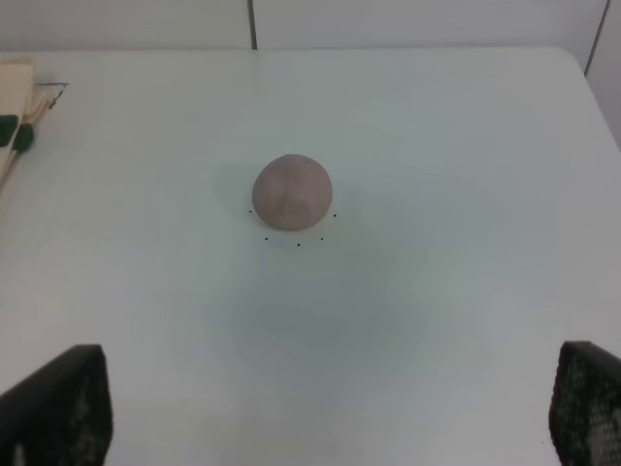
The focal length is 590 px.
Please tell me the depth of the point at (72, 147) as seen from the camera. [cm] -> 58.2 cm
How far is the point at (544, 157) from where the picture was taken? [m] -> 0.571 m
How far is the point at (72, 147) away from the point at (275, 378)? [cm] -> 32.8 cm
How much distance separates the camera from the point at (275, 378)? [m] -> 0.409 m
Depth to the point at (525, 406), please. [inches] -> 15.6 in
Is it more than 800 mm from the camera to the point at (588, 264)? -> nope
